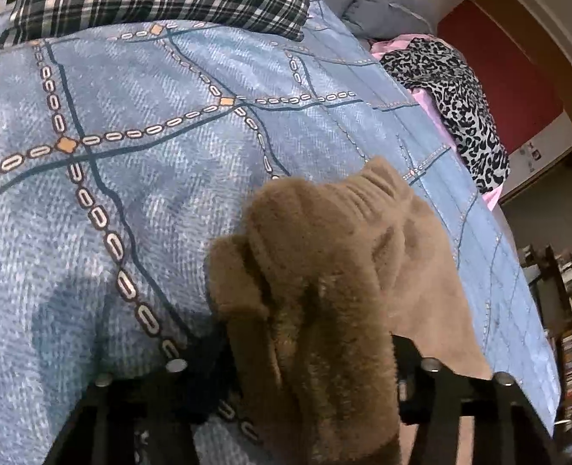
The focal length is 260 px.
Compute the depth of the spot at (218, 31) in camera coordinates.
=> around 209mm
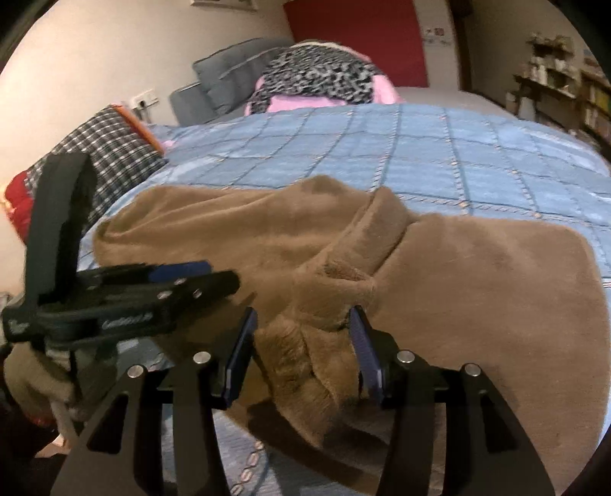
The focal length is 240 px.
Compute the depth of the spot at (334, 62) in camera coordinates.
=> around 826mm
